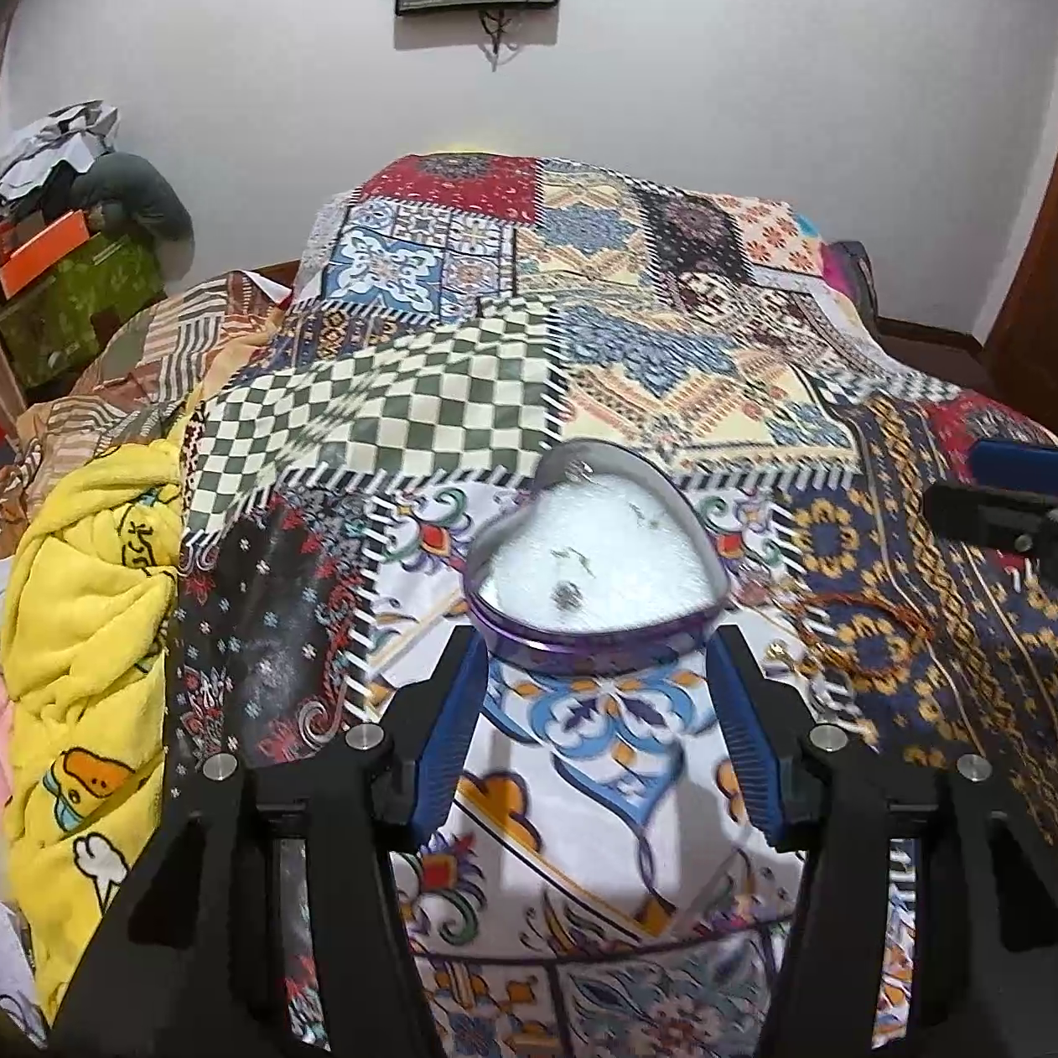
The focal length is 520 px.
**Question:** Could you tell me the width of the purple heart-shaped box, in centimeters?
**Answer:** 9.1 cm.

